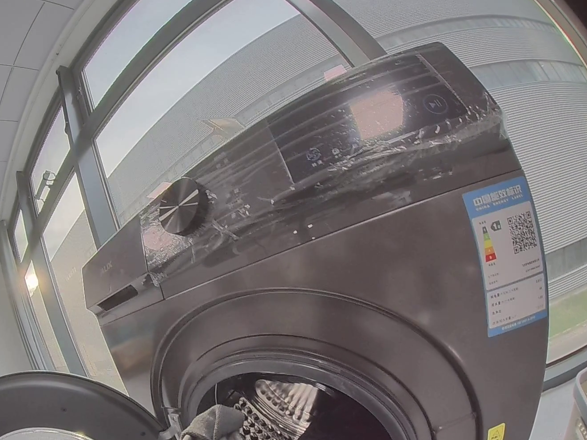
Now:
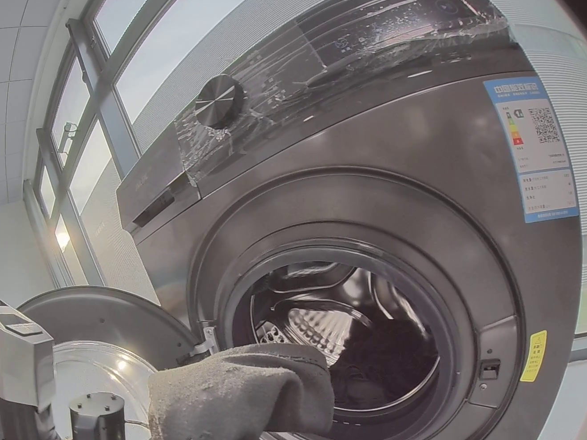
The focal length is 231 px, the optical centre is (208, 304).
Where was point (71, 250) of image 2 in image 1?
[38, 295]
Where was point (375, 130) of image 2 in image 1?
[340, 253]
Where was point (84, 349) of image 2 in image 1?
[44, 436]
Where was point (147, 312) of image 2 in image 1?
[110, 401]
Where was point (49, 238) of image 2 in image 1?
[18, 281]
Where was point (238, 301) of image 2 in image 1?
[202, 396]
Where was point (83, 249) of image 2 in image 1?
[51, 295]
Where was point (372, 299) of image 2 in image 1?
hidden
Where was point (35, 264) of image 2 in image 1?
[1, 307]
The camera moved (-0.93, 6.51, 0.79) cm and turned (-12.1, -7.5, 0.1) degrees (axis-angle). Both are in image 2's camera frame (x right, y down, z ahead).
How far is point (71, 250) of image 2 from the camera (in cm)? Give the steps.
Same point in image 1: (38, 295)
Lens distortion: too large to triangulate
Estimated depth ≈ 277.6 cm
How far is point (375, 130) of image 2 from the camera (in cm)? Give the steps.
Same point in image 1: (340, 253)
Lens distortion: too large to triangulate
Estimated depth ≈ 12.8 cm
